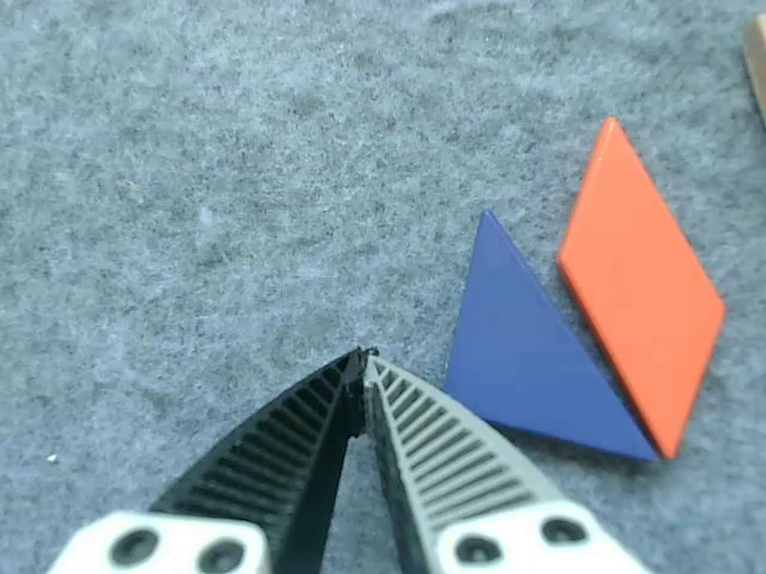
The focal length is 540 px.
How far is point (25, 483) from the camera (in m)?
0.143
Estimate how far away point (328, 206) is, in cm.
13.5
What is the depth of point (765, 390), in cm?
11.8
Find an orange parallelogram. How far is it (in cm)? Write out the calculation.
Position in the image: (652, 305)
Edges: (588, 317), (697, 257)
Apparent size = √((697 − 588)² + (317 − 257)²) = 124 px
Real size ≈ 2.5 cm
Depth = focal length × real size / apparent size = 540 × 2.5 / 124 = 10.9 cm
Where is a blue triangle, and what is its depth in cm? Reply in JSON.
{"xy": [522, 371], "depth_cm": 11.8}
